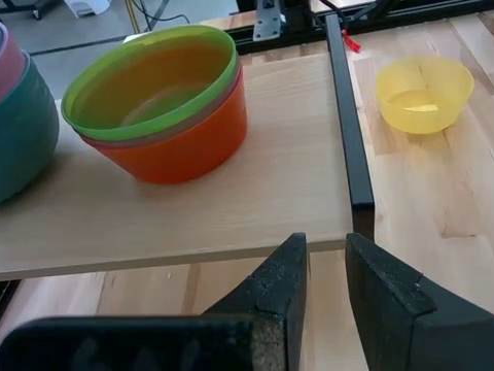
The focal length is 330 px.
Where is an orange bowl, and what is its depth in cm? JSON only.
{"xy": [168, 161], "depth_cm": 20.6}
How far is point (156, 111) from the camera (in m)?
0.268
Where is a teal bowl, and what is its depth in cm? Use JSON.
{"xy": [10, 137], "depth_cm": 21.4}
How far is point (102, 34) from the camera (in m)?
3.109
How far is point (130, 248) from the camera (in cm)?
20.3
